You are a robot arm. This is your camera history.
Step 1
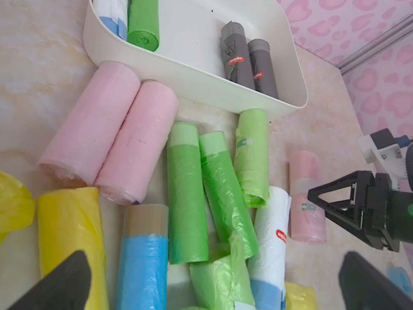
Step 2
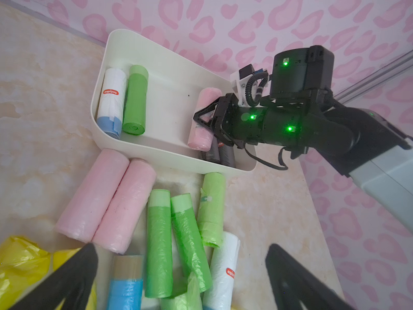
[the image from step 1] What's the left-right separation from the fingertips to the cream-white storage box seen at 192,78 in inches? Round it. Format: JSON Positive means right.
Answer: {"right_in": -1}
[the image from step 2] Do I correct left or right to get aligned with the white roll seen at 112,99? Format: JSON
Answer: {"value": "left"}
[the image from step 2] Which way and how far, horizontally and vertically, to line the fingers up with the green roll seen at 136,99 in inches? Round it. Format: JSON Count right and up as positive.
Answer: {"right_in": -4, "up_in": 1}
